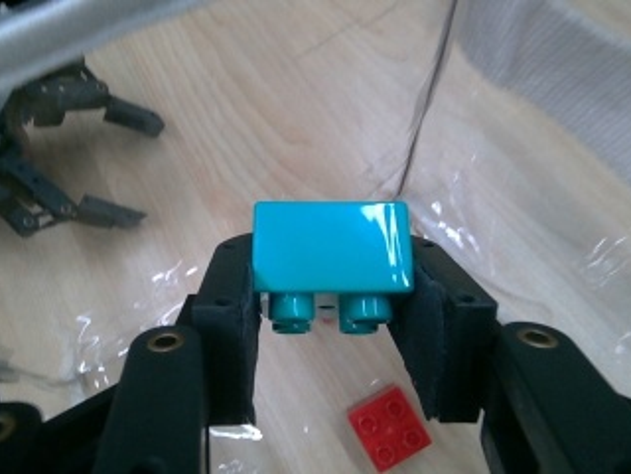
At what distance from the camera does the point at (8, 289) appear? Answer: 27.8 centimetres
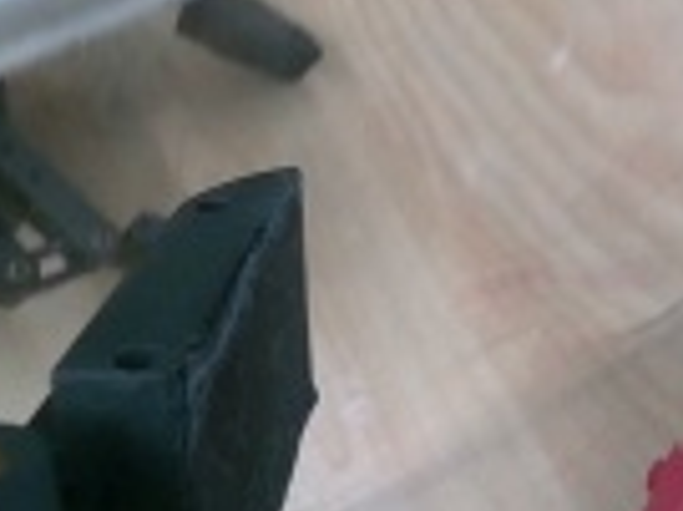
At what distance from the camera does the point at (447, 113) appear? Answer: 33.4 centimetres
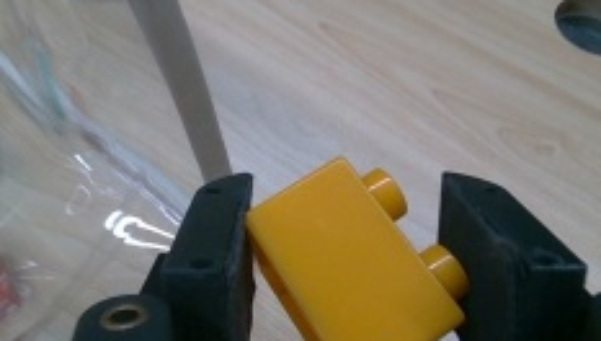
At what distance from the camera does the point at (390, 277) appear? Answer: 8.7 centimetres
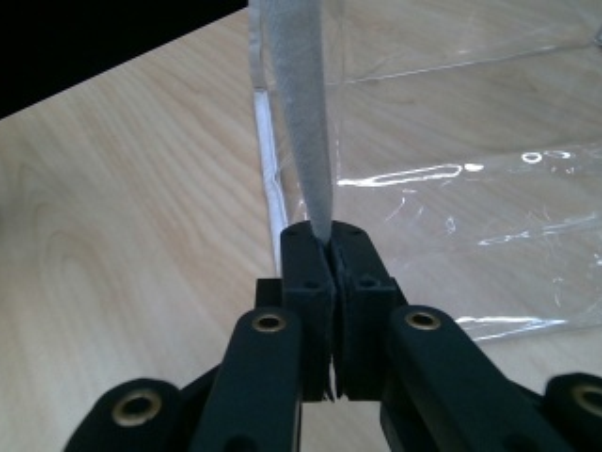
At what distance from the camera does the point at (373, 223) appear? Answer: 21.1 centimetres
